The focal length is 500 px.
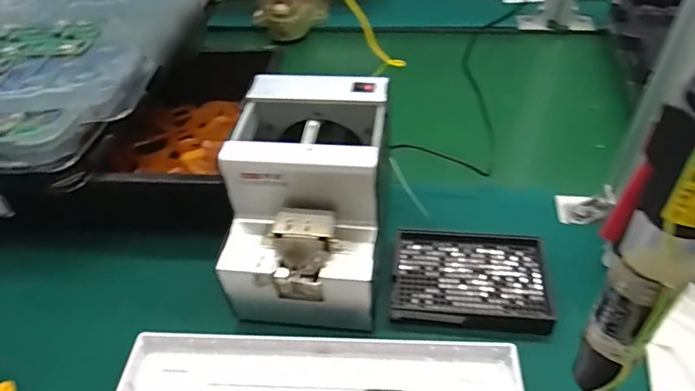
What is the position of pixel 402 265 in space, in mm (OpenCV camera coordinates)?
(51, 65, 464)

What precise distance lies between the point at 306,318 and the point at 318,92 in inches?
7.69

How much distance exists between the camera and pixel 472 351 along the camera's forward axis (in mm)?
392

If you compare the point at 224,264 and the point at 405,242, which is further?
the point at 405,242

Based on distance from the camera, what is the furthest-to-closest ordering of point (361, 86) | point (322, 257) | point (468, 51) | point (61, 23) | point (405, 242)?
1. point (468, 51)
2. point (61, 23)
3. point (405, 242)
4. point (361, 86)
5. point (322, 257)

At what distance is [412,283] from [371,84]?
18.1 cm

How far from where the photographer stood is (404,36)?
0.86 meters

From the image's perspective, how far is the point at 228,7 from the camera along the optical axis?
0.88 meters

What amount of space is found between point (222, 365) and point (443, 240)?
230 mm

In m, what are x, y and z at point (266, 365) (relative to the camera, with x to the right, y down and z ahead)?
(-0.065, 0.137, 0.402)

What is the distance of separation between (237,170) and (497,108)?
2.008 feet

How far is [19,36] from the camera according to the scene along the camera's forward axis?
0.59m

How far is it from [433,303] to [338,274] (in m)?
0.10

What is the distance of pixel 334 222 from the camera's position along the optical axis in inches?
15.55

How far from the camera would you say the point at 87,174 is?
1.509 ft

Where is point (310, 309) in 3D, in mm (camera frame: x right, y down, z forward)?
(-31, 94, 416)

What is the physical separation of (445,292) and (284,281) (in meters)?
0.15

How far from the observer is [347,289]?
39.6 cm

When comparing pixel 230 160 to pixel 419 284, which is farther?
pixel 419 284

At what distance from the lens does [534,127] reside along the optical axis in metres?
0.85

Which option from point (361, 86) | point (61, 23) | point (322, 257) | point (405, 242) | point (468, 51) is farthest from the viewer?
point (468, 51)

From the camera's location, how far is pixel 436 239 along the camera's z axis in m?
0.48

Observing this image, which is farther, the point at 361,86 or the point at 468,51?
the point at 468,51
